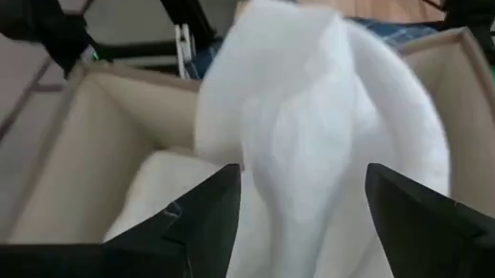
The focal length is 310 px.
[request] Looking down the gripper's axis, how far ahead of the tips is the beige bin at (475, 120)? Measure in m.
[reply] 0.084
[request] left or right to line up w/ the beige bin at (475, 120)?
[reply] right
